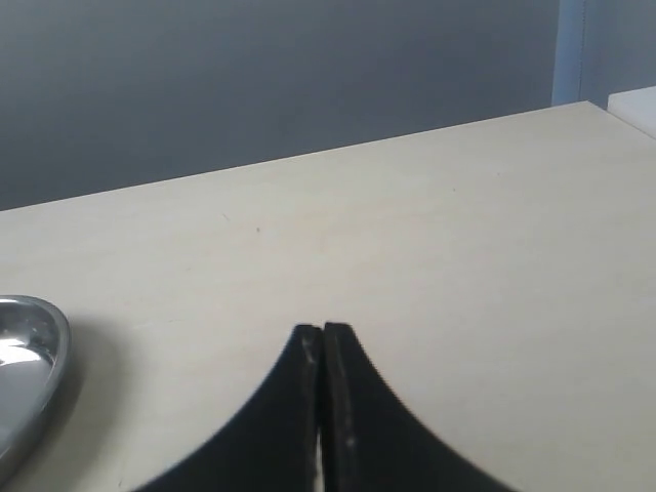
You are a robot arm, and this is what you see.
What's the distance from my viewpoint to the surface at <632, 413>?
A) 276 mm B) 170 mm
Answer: A
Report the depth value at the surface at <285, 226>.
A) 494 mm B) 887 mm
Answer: A
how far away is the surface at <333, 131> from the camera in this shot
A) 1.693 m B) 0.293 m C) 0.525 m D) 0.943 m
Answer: D
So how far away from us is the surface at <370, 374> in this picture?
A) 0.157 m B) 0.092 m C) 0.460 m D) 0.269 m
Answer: B
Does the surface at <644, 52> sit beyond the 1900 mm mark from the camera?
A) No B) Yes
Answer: A
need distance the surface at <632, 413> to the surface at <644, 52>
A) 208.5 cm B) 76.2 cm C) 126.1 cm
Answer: B
